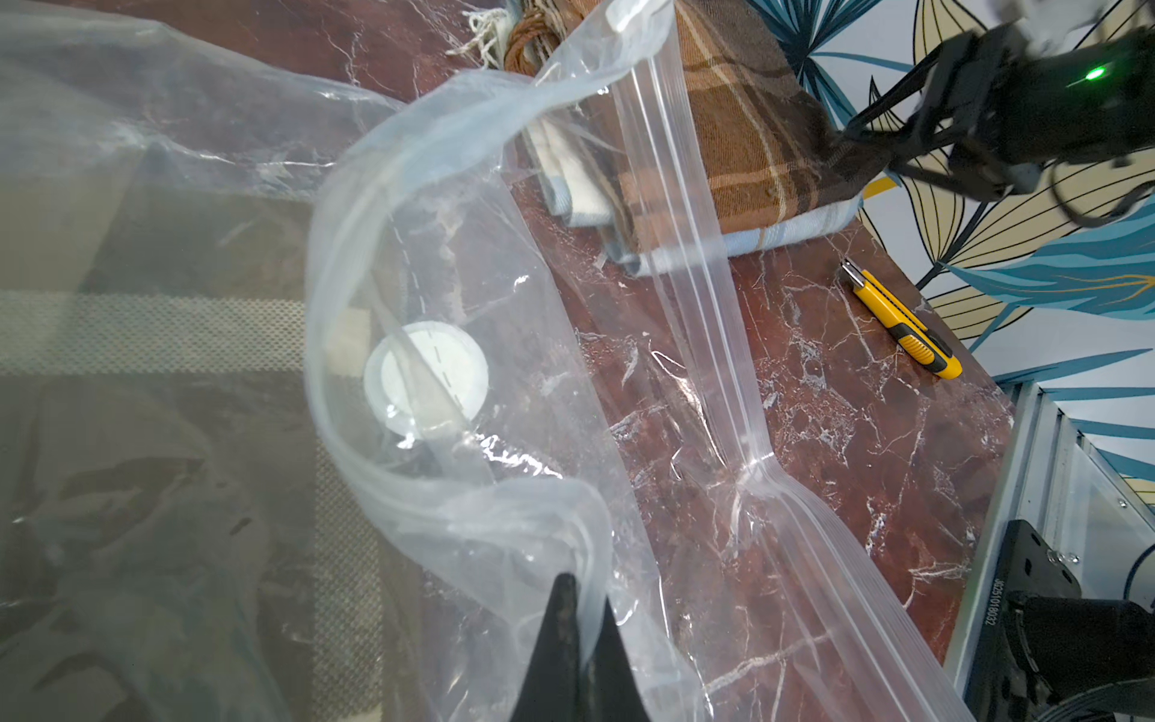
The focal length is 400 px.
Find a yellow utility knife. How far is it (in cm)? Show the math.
Location: (908, 329)
Edges: (843, 271), (957, 376)
Apparent size = √((957 - 843)² + (376 - 271)²) = 155 px
True size ≈ 14.9 cm
Depth = focal length · true size / apparent size = 400 · 14.9 / 155 = 38.5 cm
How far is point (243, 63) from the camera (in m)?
0.260
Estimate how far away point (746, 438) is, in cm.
29.6
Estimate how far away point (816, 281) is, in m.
0.407
